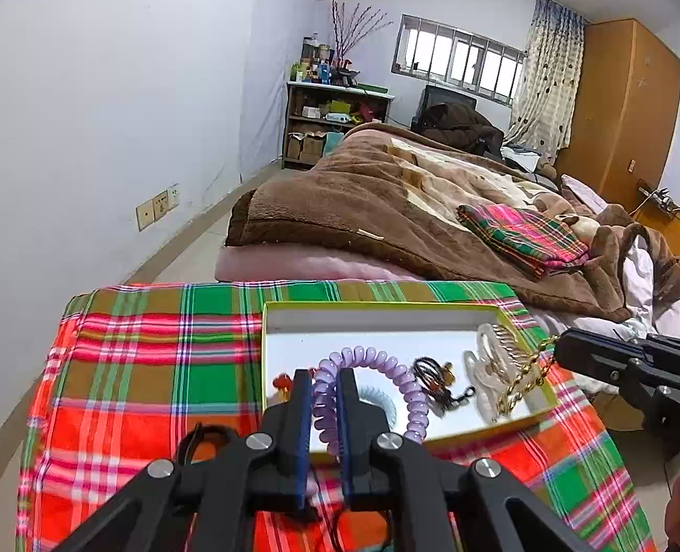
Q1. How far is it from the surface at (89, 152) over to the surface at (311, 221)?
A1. 0.701 m

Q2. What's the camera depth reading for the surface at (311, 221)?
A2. 0.478 m

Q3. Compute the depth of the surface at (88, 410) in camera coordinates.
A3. 0.191 m

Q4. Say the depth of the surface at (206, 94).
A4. 1.101 m

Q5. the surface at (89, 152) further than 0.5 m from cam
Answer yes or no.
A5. yes

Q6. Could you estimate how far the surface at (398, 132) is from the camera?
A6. 1.608 m

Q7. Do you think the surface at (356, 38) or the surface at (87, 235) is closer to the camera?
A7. the surface at (87, 235)

